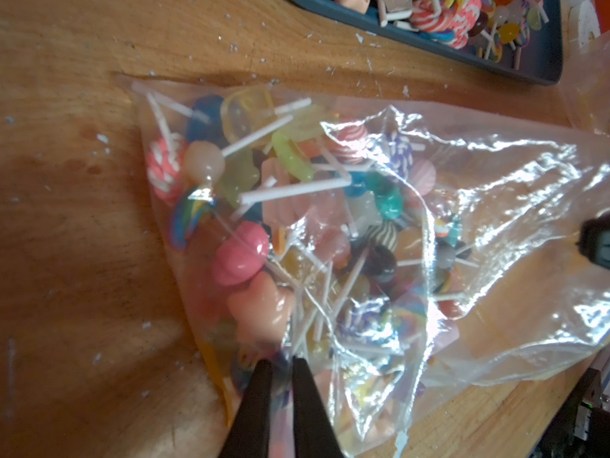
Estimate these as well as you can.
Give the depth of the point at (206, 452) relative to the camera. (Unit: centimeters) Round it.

11 centimetres.

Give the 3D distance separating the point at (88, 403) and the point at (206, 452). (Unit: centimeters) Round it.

5 centimetres.

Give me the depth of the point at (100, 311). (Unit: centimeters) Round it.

9 centimetres.

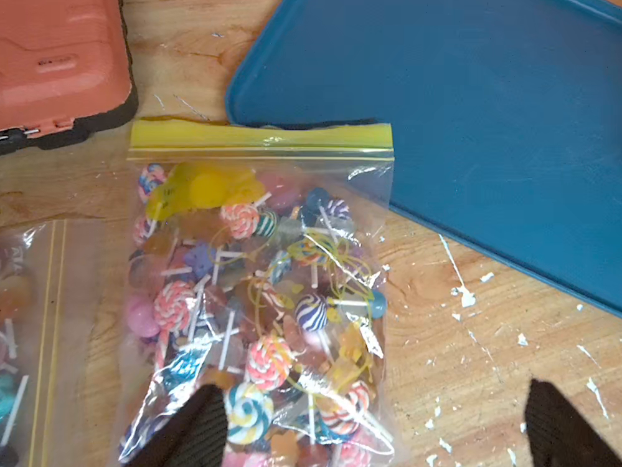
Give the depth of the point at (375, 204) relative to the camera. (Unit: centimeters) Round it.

29 centimetres.

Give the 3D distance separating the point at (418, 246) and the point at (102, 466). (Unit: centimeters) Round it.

21 centimetres.

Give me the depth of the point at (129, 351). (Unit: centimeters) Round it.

26 centimetres.

